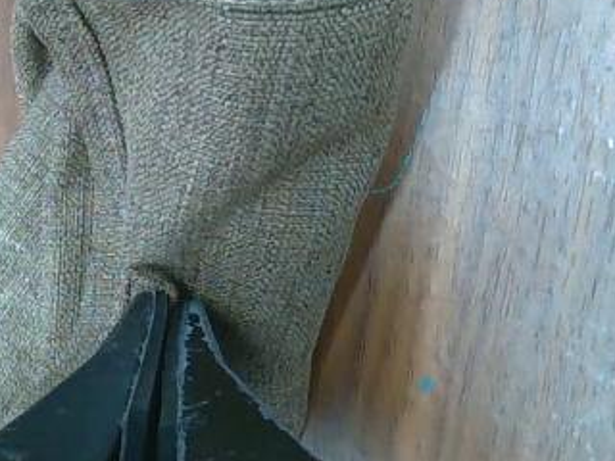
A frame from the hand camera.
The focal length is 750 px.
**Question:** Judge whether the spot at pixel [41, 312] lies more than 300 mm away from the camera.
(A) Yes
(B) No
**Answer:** B

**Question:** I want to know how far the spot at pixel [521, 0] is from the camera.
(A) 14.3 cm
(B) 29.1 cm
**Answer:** A

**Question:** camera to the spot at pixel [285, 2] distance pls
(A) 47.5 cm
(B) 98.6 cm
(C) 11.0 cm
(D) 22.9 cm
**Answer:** C

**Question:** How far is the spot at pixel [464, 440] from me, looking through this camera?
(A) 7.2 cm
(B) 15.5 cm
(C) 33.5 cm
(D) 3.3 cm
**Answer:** B

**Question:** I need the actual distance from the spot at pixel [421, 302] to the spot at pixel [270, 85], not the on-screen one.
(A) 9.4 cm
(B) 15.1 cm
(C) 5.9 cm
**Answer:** C

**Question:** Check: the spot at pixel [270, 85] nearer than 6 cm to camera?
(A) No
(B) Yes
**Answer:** A

